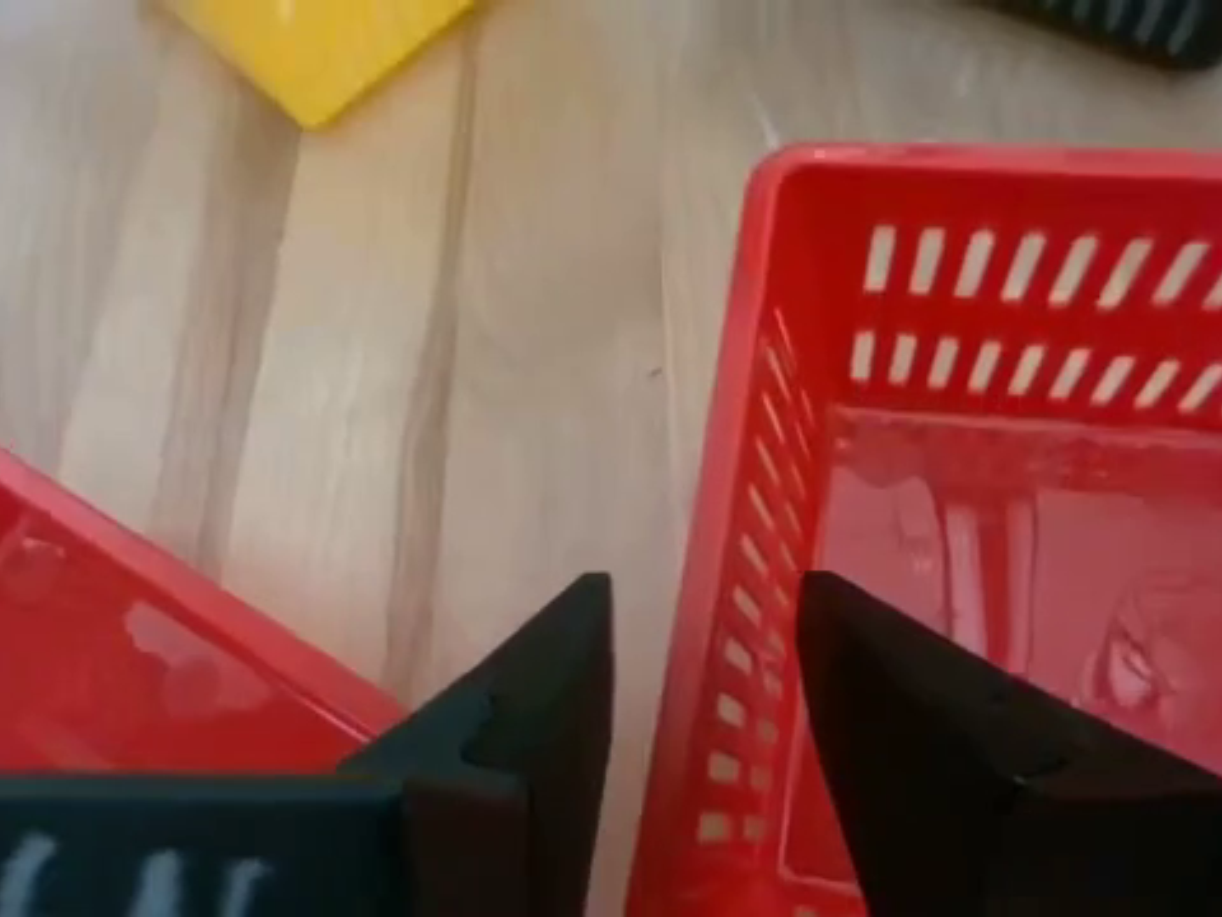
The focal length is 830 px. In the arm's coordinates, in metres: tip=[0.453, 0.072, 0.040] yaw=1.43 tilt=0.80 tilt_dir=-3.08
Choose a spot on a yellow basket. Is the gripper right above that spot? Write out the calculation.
Yellow basket: at (311, 49)
Spot straight below the gripper: (704, 605)
Error right in the picture ≈ -0.086 m
Error up in the picture ≈ 0.138 m
Picture right, in the arm's axes = (cos(yaw), sin(yaw)) = (cos(1.43), sin(1.43)) = (0.140, 0.990)
Picture up, in the arm's axes = (-sin(yaw), cos(yaw)) = (-0.990, 0.140)
Move = error right × picture right + error up × picture up = -0.086 × (0.140, 0.990) + 0.138 × (-0.990, 0.140) = (-0.149, -0.066) m
New position = tip + move = (0.453, 0.072) + (-0.149, -0.066) = (0.304, 0.006) m
Length of the move = √((-0.149)² + (-0.066)²) = 0.163 m
Lined up (within 0.02 m)? 0.163 ≥ 0.02, so no
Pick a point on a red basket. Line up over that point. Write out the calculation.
Red basket: at (1075, 403)
Spot straight below the gripper: (704, 605)
Error right in the picture ≈ 0.064 m
Error up in the picture ≈ 0.042 m
Picture right, in the arm's axes = (cos(yaw), sin(yaw)) = (cos(1.43), sin(1.43)) = (0.140, 0.990)
Picture up, in the arm's axes = (-sin(yaw), cos(yaw)) = (-0.990, 0.140)
Move = error right × picture right + error up × picture up = 0.064 × (0.140, 0.990) + 0.042 × (-0.990, 0.140) = (-0.033, 0.069) m
New position = tip + move = (0.453, 0.072) + (-0.033, 0.069) = (0.420, 0.141) m
Length of the move = √((-0.033)² + 0.069²) = 0.076 m
Lined up before the move (within 0.02 m)? 0.076 ≥ 0.02, so no
